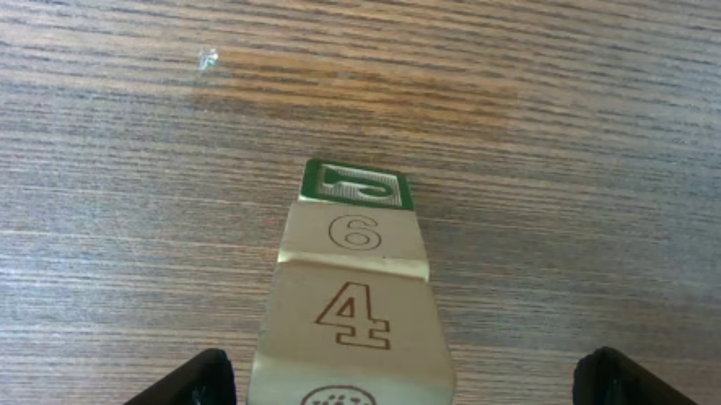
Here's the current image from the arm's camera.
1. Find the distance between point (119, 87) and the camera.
152 millimetres.
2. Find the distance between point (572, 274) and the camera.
176 millimetres.
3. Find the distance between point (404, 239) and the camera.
117 millimetres.
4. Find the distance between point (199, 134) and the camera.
157 millimetres.
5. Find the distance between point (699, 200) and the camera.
165 millimetres.
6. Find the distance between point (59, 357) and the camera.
187 millimetres.
